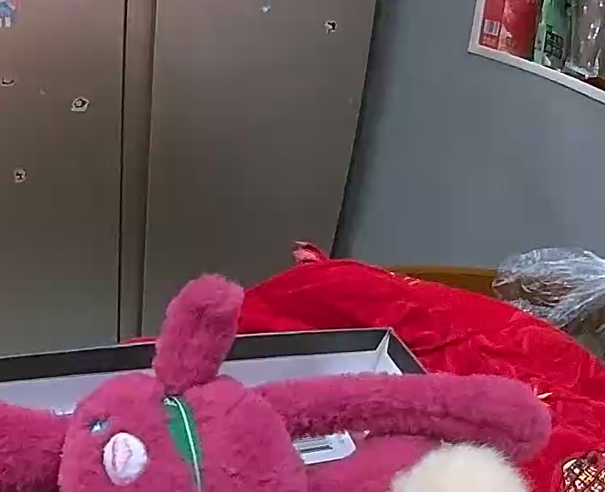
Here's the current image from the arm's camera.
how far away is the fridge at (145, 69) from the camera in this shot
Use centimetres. It's about 94.2 centimetres away.
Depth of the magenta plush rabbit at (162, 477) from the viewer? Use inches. I'd say 6.0 inches.
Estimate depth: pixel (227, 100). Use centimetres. Roughly 103.6 centimetres from the viewpoint.
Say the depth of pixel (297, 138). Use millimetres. 1141 millimetres from the camera.
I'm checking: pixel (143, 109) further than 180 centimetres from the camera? no
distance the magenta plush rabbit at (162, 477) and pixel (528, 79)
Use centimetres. I get 91.2 centimetres.
